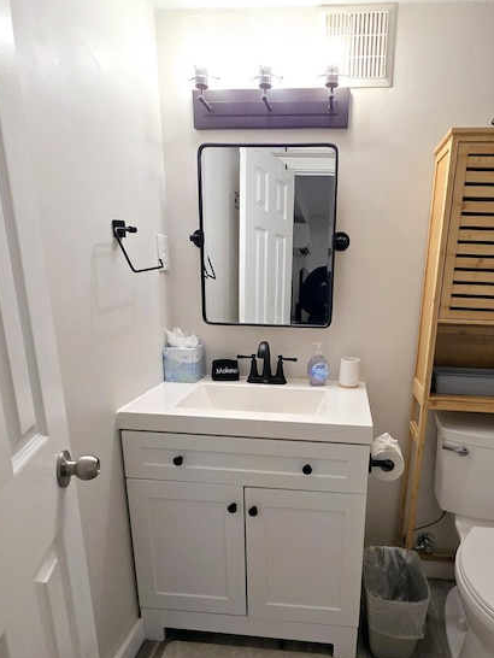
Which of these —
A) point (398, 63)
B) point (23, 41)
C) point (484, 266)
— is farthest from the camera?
point (398, 63)

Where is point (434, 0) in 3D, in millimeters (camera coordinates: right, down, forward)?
(656, -1106, 1541)

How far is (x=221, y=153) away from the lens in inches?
69.9

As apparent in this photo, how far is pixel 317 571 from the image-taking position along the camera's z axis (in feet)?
4.32

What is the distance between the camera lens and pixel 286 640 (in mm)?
1447

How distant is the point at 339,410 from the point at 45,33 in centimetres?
126

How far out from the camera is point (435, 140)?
5.24 feet

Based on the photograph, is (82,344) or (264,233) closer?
(82,344)

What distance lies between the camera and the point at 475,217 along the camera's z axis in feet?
4.38

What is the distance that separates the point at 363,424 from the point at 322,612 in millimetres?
707

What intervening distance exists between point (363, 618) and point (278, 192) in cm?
173

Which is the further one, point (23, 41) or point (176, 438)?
point (176, 438)

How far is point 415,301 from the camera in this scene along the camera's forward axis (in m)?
1.66

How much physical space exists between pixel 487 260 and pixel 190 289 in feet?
3.77

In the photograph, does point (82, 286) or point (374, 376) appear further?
point (374, 376)

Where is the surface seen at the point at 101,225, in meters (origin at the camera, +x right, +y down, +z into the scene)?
(-0.41, -0.28, 1.36)

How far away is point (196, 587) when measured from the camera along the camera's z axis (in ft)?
4.71

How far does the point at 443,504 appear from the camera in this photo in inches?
57.9

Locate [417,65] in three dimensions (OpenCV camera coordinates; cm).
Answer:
(62, -92, 158)

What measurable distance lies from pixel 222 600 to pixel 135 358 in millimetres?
918

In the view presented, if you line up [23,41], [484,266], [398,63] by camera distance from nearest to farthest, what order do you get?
[23,41]
[484,266]
[398,63]

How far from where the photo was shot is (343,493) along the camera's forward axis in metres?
1.26

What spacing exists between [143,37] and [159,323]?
99cm
